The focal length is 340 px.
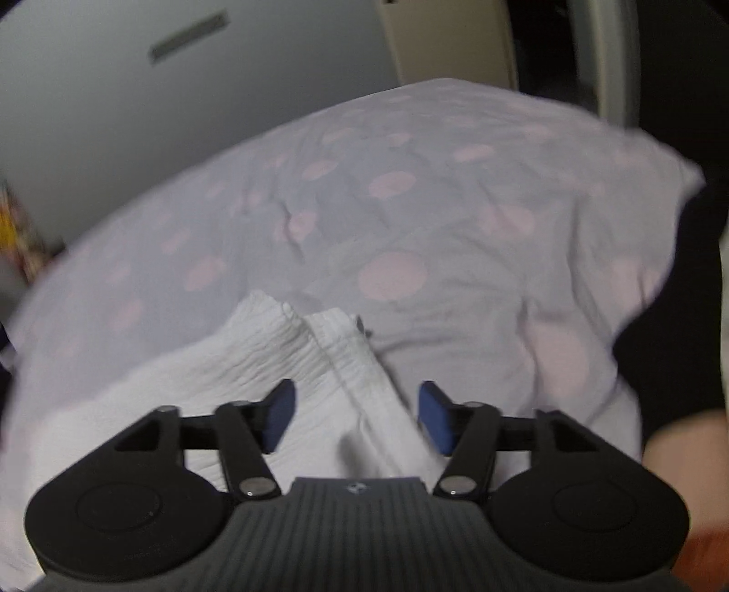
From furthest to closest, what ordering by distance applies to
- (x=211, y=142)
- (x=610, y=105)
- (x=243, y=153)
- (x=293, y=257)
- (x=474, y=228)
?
(x=211, y=142)
(x=610, y=105)
(x=243, y=153)
(x=293, y=257)
(x=474, y=228)

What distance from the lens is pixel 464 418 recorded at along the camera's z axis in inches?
3.58

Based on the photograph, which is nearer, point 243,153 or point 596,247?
point 596,247

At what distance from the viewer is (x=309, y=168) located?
58.9cm

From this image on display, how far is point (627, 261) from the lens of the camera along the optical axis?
0.838 ft

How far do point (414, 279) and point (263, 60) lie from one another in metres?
1.602

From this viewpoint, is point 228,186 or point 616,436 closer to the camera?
point 616,436

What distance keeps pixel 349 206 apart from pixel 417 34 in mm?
1548

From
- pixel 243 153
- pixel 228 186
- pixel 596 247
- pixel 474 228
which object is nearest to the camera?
pixel 596 247

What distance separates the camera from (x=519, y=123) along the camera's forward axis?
0.509 metres

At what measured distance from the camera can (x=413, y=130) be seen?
59.6cm

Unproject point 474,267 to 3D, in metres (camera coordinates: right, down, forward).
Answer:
(0.108, -0.037, 0.307)

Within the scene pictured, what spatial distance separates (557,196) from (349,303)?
0.921 ft

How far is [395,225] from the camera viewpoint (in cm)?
38.5

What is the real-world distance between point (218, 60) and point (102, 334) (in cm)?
149.9

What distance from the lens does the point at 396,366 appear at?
0.261 metres

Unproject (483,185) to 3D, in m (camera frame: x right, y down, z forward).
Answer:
(0.158, -0.156, 0.397)

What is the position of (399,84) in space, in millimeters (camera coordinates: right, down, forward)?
(210, -1163, 1505)

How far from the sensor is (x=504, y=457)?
6.69 inches

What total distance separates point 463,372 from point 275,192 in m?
0.457

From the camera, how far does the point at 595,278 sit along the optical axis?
256 mm

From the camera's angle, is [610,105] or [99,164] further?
[99,164]

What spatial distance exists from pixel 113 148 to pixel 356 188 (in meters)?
1.652
